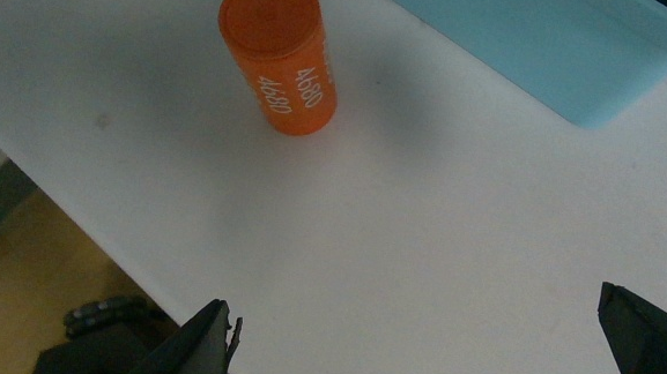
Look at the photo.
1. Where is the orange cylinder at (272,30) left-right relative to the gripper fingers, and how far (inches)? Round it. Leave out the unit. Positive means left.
2
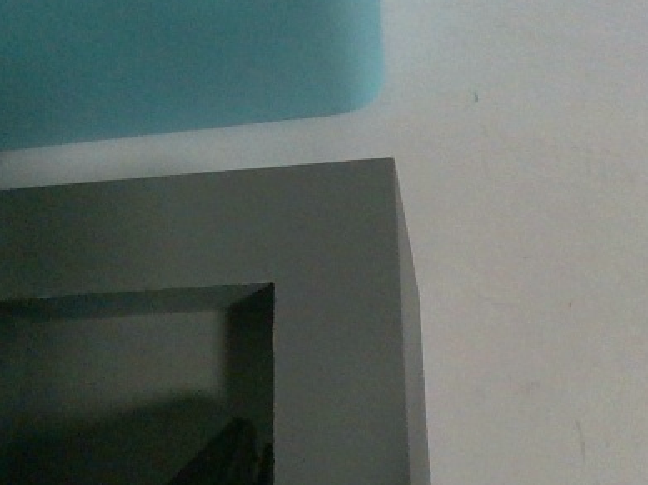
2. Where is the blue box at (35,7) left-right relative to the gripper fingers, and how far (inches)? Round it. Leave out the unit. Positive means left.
3
